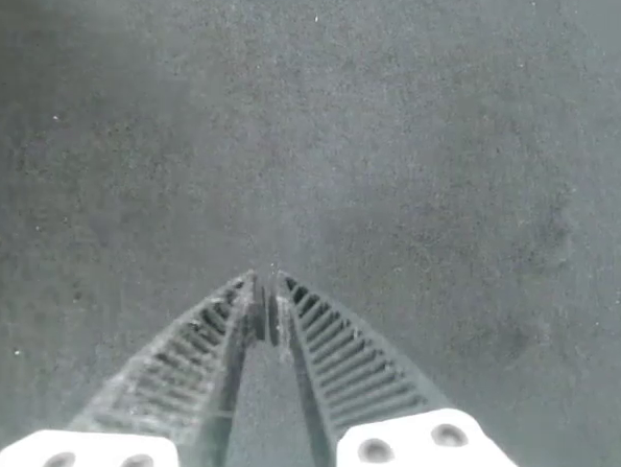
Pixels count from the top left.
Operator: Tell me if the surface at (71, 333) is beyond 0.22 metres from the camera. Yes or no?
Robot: No.
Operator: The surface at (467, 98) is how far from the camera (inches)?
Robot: 8.5 inches.
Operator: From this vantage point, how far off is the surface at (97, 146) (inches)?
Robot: 7.1 inches.
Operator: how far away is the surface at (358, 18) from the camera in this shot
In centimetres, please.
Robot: 20.9 centimetres.
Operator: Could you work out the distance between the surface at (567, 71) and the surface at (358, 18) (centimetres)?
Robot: 10.4 centimetres.
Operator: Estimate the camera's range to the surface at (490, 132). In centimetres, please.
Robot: 21.5 centimetres.
